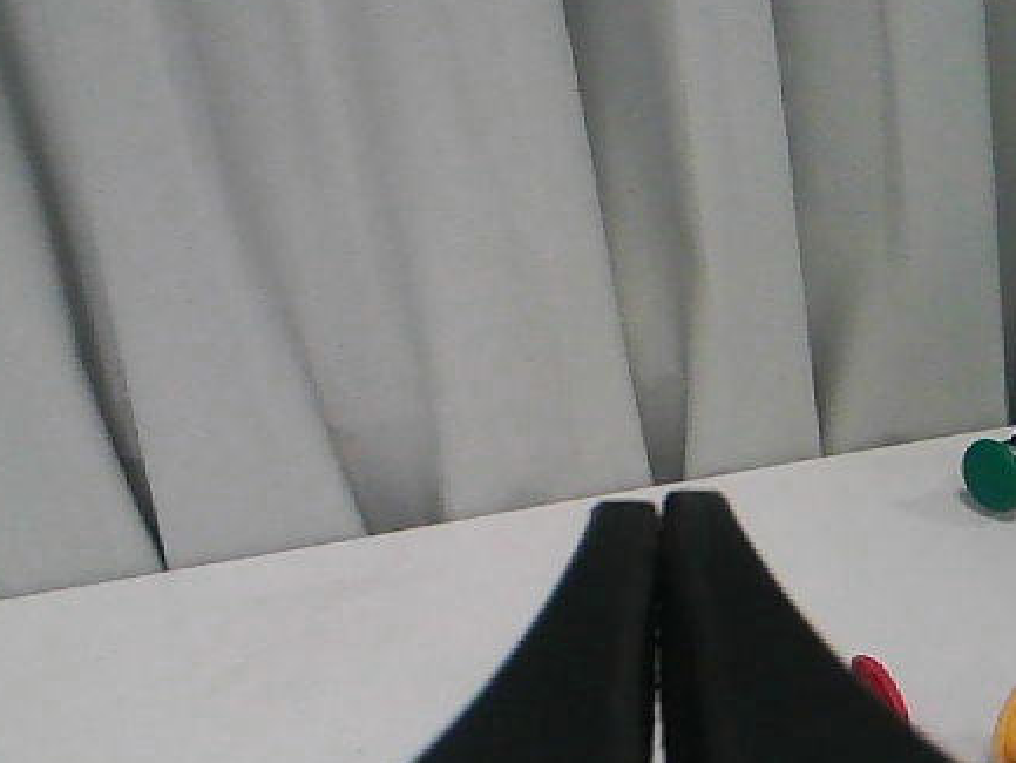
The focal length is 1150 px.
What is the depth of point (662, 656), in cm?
10.5
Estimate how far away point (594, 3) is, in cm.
59.9
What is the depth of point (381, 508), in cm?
66.6
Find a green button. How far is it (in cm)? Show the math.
Location: (996, 468)
Edges: (997, 442), (997, 510)
Size in the image = 510 - 442 = 68 px
True size ≈ 3.6 cm
Depth = focal length × true size / size in the image = 1150 × 3.6 / 68 = 60.9 cm
